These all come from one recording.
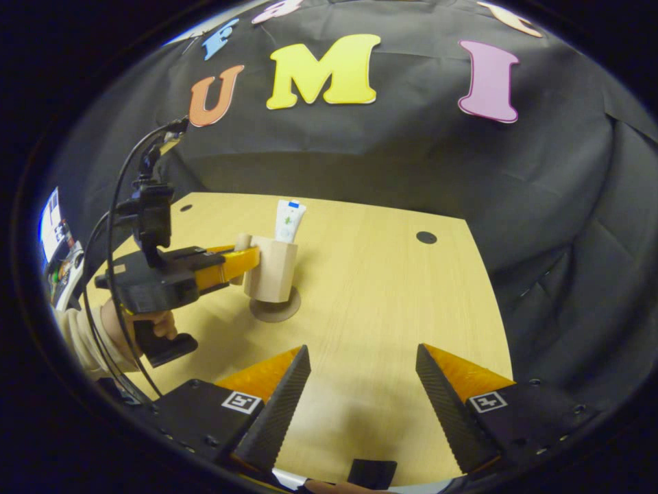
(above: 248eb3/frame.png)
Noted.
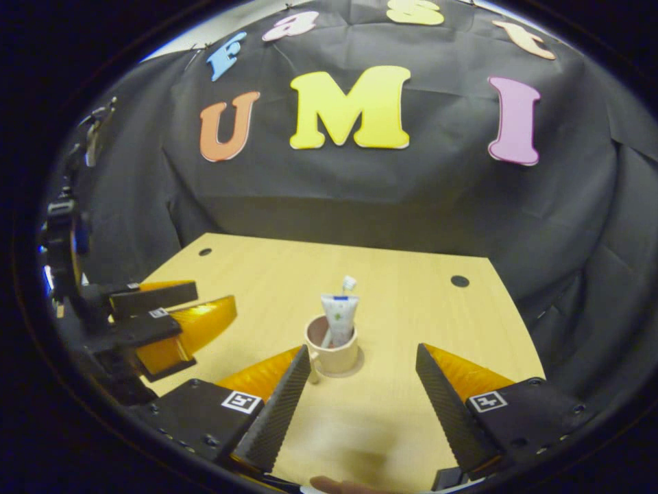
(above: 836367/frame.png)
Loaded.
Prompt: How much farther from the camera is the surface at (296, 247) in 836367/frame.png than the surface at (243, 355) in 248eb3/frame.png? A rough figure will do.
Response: 448 mm

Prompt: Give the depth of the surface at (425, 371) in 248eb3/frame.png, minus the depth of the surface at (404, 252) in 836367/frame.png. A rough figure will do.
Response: -549 mm

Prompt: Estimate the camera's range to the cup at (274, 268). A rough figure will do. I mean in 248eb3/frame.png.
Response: Approximately 297 mm

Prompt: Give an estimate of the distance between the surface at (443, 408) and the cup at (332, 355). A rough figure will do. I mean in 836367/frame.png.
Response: Approximately 223 mm

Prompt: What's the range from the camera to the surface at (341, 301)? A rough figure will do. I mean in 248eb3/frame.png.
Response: Approximately 364 mm

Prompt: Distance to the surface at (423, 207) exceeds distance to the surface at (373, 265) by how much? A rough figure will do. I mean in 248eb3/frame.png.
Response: Approximately 154 mm

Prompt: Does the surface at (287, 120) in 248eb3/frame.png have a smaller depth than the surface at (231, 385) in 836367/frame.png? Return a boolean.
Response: False

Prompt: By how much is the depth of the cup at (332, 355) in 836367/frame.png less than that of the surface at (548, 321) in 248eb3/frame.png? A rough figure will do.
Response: 149 mm

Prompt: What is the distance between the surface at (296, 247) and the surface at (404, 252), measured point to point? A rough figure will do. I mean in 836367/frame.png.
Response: Approximately 353 mm

